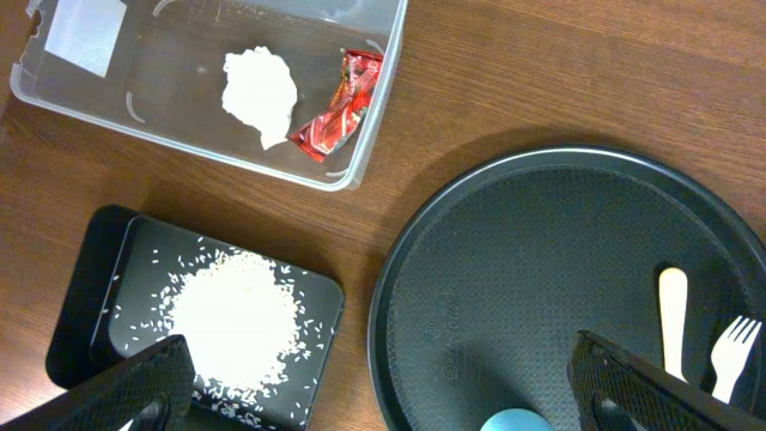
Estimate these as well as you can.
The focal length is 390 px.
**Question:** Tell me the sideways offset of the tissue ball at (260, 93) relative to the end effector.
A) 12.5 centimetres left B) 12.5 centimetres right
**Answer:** A

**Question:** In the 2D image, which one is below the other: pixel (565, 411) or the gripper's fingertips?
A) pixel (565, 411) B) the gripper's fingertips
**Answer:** A

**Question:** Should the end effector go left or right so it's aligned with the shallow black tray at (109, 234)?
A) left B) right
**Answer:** A

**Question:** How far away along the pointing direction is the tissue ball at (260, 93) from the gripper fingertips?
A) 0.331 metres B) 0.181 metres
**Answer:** A

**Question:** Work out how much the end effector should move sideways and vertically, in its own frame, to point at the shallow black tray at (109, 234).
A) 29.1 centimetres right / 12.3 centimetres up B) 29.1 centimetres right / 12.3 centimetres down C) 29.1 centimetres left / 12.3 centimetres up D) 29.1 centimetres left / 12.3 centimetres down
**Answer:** D

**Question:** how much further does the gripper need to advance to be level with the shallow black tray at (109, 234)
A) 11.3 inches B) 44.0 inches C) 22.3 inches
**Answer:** A

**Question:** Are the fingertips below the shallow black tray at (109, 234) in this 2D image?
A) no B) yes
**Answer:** B

